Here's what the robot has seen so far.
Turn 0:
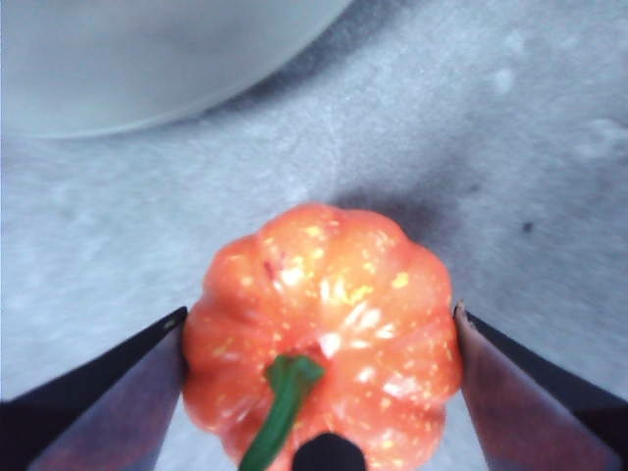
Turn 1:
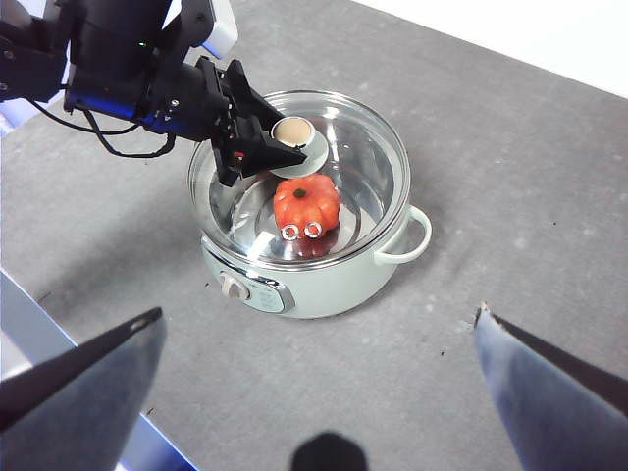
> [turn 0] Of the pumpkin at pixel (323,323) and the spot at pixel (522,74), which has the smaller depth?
the pumpkin at pixel (323,323)
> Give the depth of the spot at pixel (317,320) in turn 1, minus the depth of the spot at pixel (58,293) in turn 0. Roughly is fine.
35cm
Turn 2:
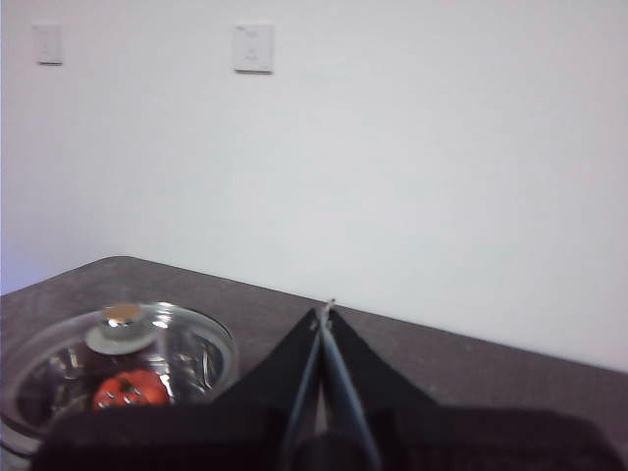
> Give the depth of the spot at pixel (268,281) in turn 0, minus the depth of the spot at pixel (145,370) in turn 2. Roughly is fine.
-41cm
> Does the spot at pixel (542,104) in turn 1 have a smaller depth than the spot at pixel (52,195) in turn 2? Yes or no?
yes
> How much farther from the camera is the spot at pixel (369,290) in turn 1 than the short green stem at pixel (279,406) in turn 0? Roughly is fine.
40cm
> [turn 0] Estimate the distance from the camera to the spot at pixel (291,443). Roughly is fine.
about 10cm
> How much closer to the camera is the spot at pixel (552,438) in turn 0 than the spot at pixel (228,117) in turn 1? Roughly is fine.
31cm
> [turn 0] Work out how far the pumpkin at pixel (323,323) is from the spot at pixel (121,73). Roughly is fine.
about 11cm
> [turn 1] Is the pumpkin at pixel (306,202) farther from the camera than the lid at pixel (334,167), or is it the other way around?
the lid
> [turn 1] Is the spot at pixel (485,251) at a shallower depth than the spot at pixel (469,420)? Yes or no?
no
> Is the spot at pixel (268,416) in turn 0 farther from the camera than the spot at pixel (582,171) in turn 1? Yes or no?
no
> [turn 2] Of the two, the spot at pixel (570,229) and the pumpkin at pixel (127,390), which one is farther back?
the spot at pixel (570,229)
